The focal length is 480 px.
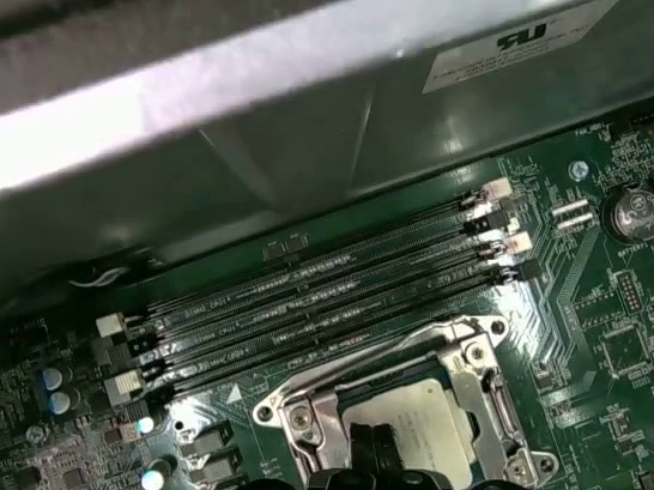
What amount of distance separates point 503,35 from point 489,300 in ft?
0.42

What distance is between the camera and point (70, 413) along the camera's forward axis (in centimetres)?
17.9

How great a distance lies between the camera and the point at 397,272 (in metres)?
0.18

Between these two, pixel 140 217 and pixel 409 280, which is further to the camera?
pixel 409 280

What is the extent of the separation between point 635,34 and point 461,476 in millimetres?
149

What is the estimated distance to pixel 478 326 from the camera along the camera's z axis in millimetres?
177

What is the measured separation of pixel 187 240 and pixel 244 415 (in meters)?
0.07

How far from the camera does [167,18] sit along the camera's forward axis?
0.03m

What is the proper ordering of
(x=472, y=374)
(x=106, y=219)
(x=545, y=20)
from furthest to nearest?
(x=472, y=374), (x=106, y=219), (x=545, y=20)

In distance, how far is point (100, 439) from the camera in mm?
178

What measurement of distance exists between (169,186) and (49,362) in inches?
4.81

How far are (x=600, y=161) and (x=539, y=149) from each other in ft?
0.08

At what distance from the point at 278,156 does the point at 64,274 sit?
9.2cm

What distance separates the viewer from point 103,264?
6.13 inches

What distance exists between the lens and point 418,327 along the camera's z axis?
17.7 cm

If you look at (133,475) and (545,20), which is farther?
(133,475)

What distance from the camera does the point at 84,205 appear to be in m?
0.09

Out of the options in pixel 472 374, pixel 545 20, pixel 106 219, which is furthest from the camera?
pixel 472 374

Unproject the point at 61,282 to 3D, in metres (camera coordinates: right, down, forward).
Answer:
(-0.085, 0.012, 0.153)

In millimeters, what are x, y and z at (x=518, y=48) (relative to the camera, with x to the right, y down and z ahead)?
(32, -33, 77)

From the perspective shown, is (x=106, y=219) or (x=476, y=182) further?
(x=476, y=182)

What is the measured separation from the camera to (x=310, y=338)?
0.585 ft

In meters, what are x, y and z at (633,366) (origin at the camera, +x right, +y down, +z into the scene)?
(0.120, 0.048, 0.179)
